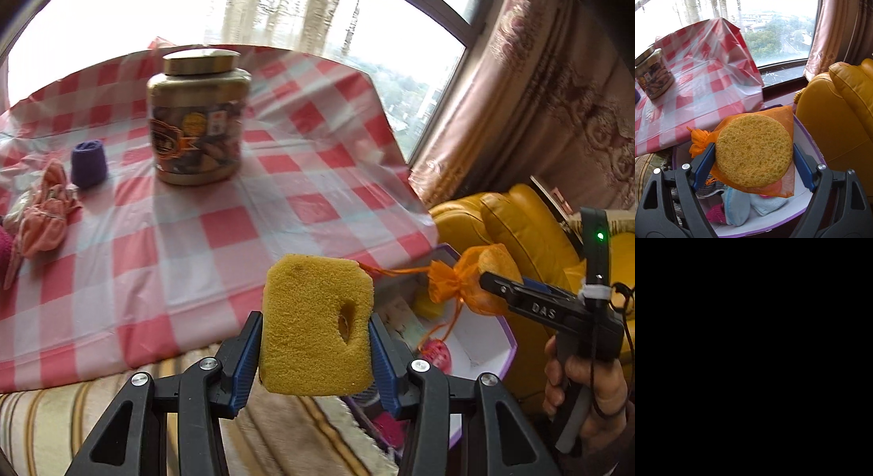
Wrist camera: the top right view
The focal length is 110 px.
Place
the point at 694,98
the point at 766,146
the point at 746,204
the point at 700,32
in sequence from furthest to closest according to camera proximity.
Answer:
1. the point at 700,32
2. the point at 694,98
3. the point at 746,204
4. the point at 766,146

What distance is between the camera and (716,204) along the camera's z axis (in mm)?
219

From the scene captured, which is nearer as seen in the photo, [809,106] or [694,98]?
[694,98]

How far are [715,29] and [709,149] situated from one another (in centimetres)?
39.8

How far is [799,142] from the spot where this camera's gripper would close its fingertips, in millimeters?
177

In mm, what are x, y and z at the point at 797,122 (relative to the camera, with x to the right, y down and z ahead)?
(102, 8, 247)

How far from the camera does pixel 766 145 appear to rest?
10.3cm

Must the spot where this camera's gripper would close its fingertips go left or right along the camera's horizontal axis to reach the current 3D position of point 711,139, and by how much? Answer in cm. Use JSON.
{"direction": "left", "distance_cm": 5.2}

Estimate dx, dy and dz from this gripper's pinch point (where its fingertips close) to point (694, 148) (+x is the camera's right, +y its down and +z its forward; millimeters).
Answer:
(-82, 10, 3)

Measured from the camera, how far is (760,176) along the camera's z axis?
0.09m

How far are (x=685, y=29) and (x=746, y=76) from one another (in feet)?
1.82

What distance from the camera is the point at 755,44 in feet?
3.01

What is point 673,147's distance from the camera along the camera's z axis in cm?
21.6

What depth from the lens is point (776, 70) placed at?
3.762 feet

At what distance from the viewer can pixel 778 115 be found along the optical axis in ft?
0.42

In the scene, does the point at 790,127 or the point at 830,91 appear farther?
the point at 830,91

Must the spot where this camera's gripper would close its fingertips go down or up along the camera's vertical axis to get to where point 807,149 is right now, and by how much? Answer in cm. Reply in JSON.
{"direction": "down", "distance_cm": 4.1}

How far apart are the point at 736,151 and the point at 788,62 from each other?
1346 mm

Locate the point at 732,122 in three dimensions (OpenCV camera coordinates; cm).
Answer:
(-2.3, 0.3, 11.8)

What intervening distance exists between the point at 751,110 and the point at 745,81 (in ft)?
0.29

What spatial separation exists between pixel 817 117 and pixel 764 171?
1.630 ft

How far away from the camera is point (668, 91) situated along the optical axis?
0.29 metres

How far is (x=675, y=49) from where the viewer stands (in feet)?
1.41

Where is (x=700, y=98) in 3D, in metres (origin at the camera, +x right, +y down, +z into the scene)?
(-0.136, -0.051, 0.258)

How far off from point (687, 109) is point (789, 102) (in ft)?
3.07

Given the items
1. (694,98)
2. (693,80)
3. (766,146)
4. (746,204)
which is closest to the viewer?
(766,146)

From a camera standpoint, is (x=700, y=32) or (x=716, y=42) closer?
(x=716, y=42)
